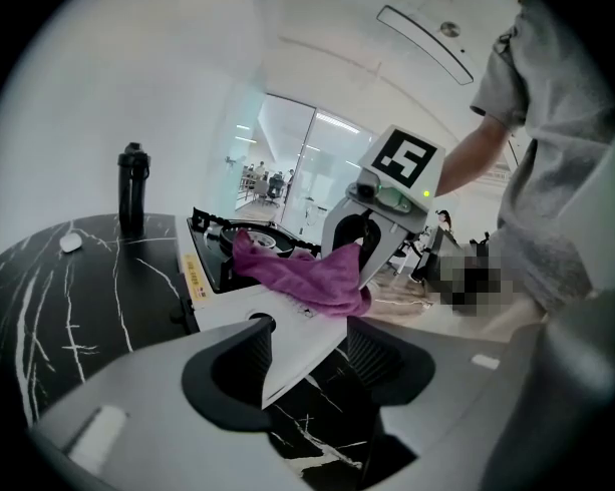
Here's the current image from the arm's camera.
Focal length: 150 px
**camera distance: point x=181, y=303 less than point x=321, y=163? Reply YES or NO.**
YES

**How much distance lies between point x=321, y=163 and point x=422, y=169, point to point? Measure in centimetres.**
301.7 centimeters

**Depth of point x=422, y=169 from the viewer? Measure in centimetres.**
11.8 centimeters

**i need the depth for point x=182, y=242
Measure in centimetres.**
17.7 centimeters

